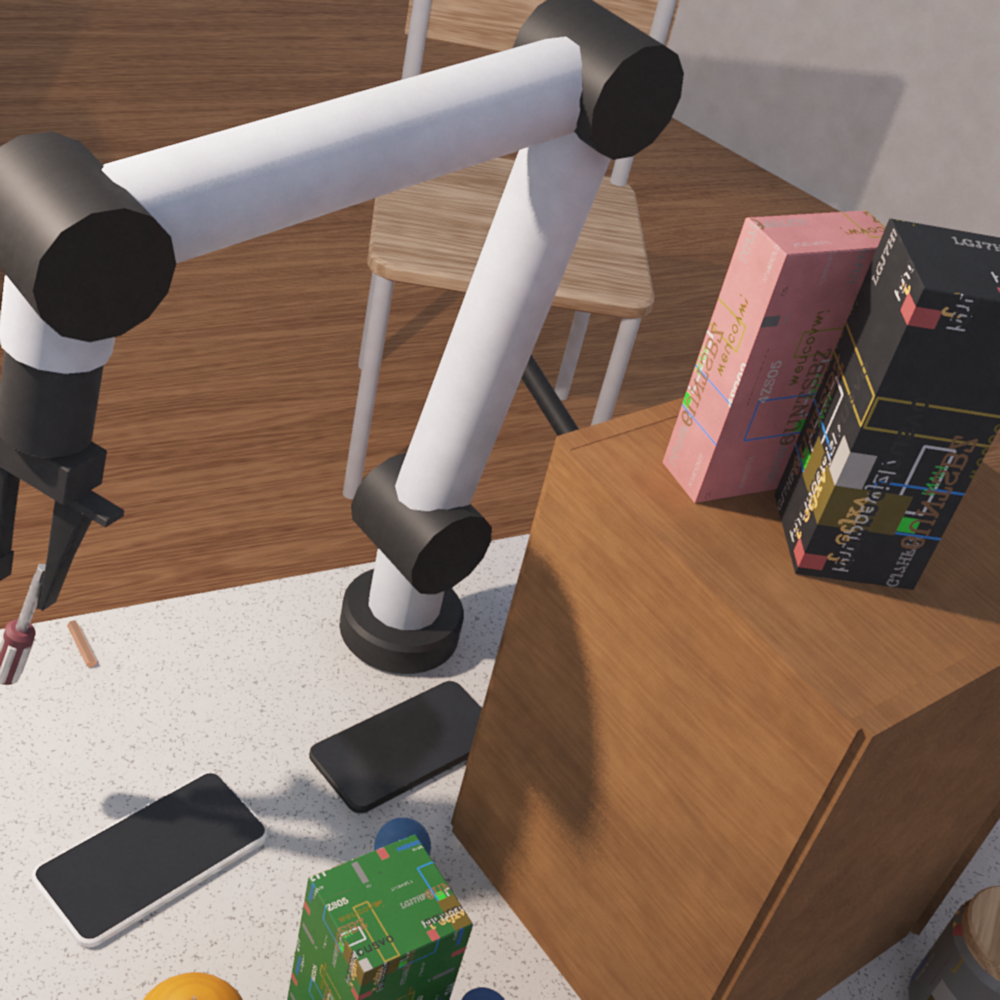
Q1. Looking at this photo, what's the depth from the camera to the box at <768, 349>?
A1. 741 millimeters, roughly.

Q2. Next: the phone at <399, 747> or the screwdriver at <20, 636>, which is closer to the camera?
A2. The screwdriver, by the look of it.

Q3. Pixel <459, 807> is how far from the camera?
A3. The depth is 1046 millimeters.

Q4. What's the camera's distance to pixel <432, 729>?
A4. Maybe 1131 millimeters.

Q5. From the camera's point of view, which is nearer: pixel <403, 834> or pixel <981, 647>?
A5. Pixel <981, 647>, by the look of it.

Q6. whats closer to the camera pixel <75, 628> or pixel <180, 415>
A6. Pixel <75, 628> is nearer.

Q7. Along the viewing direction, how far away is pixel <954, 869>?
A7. It's about 1021 millimeters away.

